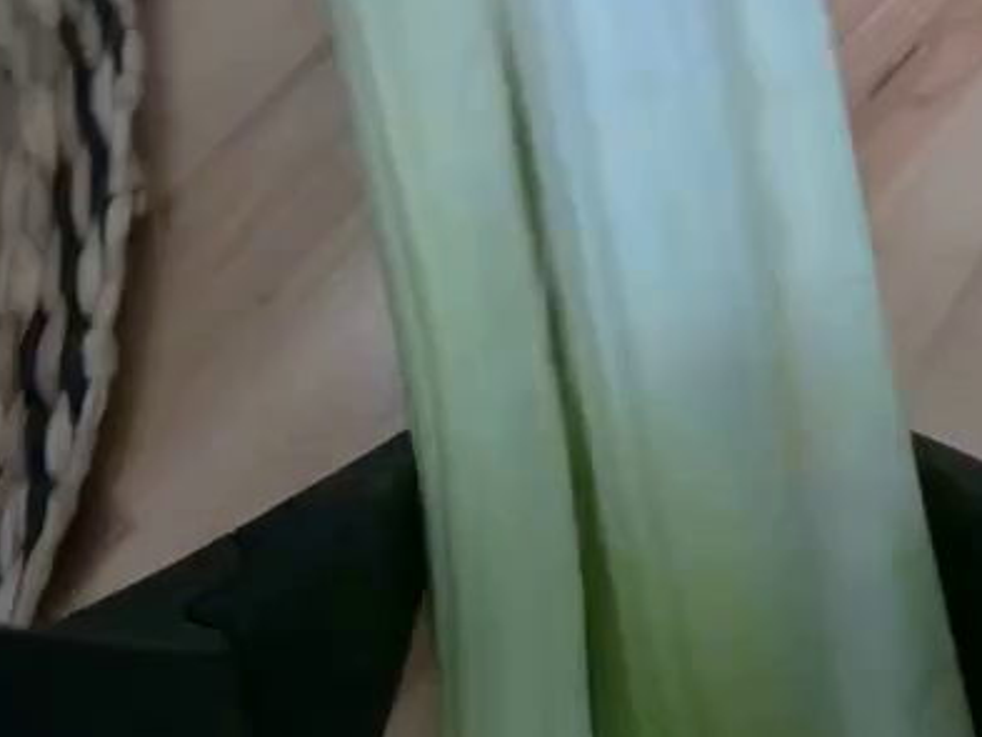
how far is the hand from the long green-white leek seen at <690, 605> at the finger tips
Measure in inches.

1.2

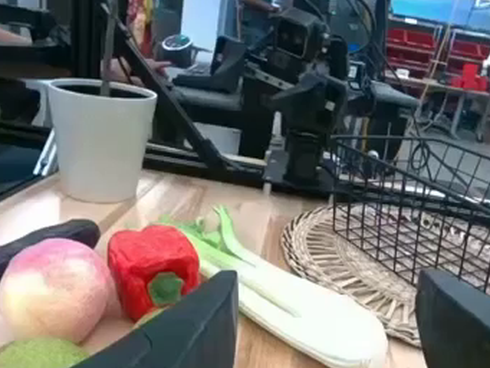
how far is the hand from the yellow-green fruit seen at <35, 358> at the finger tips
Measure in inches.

8.0

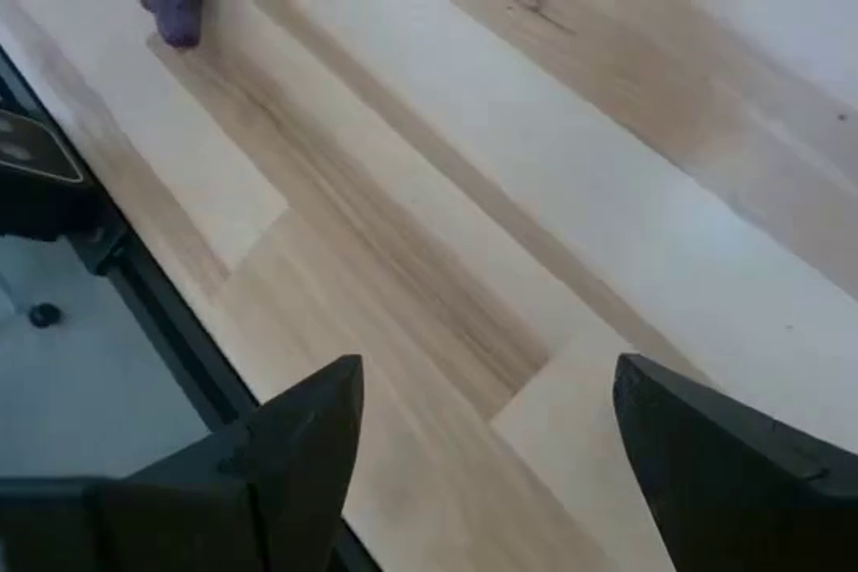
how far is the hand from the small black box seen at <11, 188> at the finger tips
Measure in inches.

7.3

